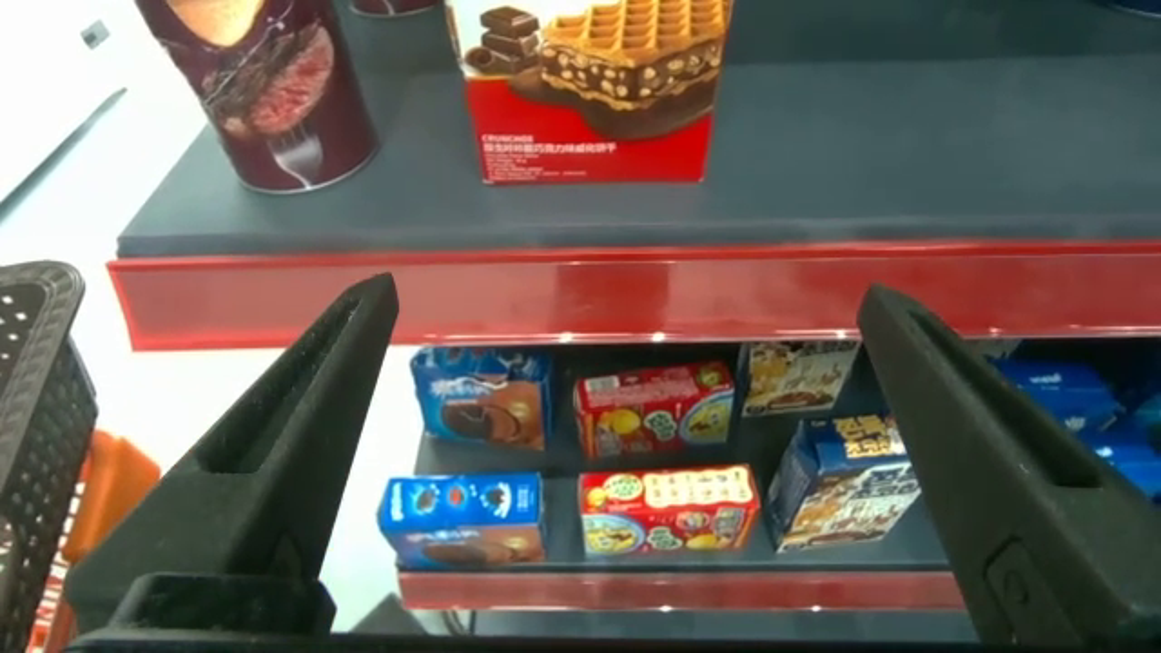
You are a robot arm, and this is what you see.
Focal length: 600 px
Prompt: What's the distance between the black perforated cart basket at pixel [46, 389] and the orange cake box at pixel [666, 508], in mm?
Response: Around 412 mm.

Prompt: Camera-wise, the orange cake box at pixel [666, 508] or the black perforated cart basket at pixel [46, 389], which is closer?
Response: Going with the black perforated cart basket.

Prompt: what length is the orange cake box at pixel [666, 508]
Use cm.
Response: Probably 15.1 cm.

